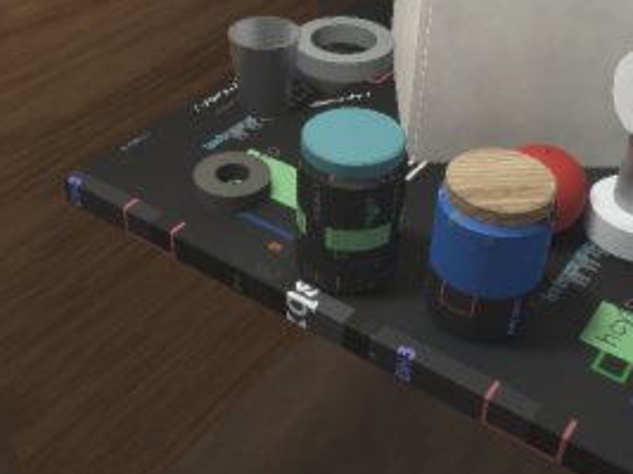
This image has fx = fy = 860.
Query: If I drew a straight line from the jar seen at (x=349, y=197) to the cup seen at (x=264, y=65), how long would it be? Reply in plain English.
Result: Measured point to point, the jar seen at (x=349, y=197) and the cup seen at (x=264, y=65) are 26.6 cm apart.
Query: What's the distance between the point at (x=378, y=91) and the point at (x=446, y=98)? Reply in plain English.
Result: Between the point at (x=378, y=91) and the point at (x=446, y=98), the distance is 15.9 cm.
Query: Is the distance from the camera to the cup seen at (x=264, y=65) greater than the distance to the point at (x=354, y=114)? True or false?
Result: true
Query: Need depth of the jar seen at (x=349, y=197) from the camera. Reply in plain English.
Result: Relative to the camera, the jar seen at (x=349, y=197) sits at a depth of 61.0 cm.
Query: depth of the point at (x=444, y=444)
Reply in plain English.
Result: The z-distance from the camera to the point at (x=444, y=444) is 170.2 cm.
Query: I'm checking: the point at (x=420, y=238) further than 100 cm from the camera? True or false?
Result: false
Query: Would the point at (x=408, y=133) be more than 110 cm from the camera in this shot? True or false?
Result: false
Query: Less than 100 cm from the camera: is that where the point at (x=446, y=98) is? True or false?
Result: true
